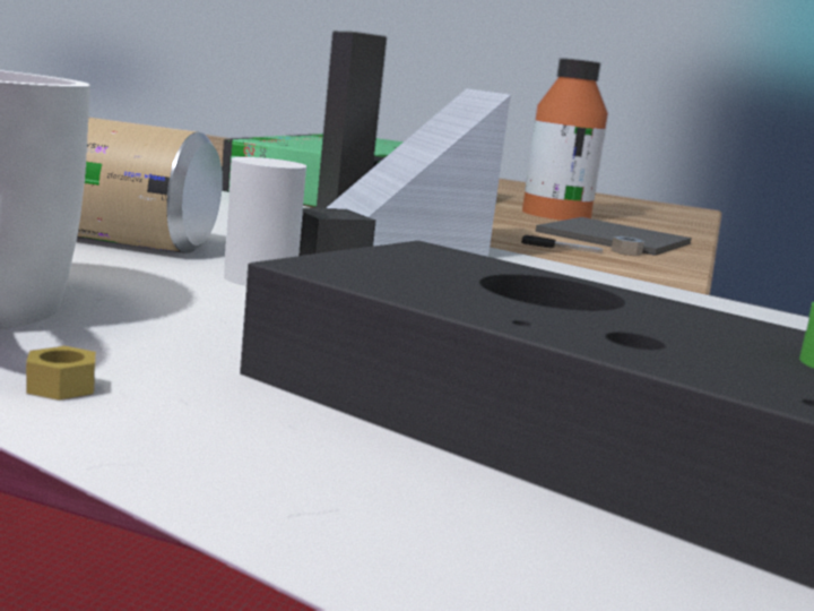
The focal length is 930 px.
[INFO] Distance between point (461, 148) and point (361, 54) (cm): 10.5
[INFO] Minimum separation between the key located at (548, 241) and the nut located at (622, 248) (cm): 1.2
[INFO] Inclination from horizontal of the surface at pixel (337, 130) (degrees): 90
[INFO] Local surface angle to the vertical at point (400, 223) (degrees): 0
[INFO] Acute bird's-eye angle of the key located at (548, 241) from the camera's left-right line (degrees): 12
